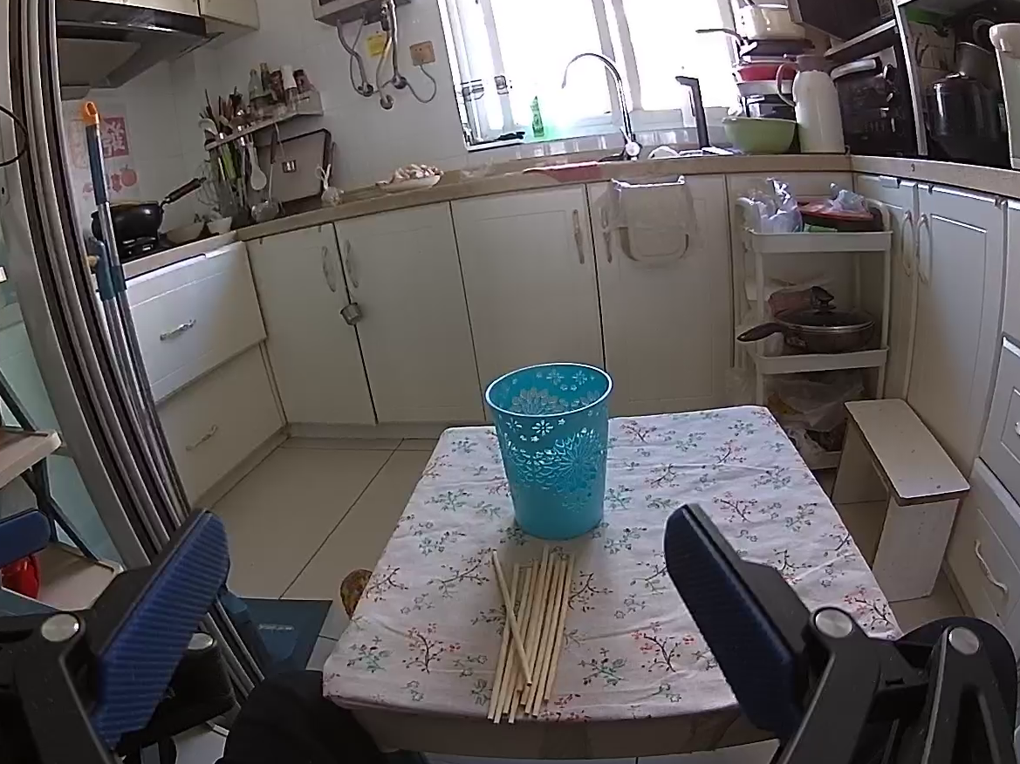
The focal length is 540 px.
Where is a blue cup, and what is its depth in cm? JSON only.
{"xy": [551, 448], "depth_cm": 50.1}
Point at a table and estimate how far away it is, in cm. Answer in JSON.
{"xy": [653, 624], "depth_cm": 40.2}
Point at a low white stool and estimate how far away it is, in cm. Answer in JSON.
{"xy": [900, 487], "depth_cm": 64.8}
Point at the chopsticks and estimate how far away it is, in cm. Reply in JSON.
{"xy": [534, 631], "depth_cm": 42.0}
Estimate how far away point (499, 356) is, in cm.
154.2
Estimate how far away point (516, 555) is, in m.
0.538
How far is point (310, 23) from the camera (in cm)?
180.3
